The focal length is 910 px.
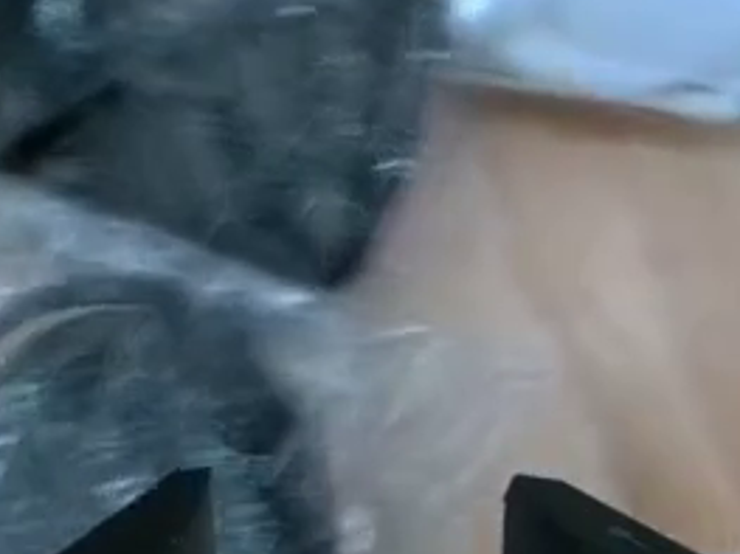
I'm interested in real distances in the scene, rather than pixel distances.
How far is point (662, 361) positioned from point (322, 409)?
0.058 meters

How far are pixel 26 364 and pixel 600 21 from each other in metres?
0.108

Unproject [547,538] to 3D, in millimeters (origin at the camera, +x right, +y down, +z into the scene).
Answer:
(17, 26, 91)

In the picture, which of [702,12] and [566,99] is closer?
[702,12]

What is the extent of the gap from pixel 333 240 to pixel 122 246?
0.116 feet

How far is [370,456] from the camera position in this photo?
156 mm

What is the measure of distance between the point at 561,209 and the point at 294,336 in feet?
0.170

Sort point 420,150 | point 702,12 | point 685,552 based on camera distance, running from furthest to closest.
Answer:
point 420,150 → point 702,12 → point 685,552

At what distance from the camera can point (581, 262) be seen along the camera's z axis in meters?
0.163

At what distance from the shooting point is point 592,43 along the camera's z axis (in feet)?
0.501

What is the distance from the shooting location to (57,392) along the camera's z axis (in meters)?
0.147

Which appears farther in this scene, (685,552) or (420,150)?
(420,150)

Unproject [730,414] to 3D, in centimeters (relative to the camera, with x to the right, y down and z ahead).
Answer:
(5.9, 2.3, 15.6)

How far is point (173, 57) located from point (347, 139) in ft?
0.105

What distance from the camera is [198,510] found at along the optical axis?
91mm

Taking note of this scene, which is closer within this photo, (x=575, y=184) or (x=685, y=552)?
(x=685, y=552)

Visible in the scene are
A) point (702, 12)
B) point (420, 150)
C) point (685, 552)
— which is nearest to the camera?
point (685, 552)

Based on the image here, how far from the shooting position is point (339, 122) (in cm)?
15.4

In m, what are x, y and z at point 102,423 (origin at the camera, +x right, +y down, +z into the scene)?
(-0.044, 0.024, 0.147)

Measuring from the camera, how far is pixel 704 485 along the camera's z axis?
154mm

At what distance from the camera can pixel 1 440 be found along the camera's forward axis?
146 mm

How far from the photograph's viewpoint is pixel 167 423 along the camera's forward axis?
0.483 ft

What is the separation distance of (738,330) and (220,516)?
9.2 cm
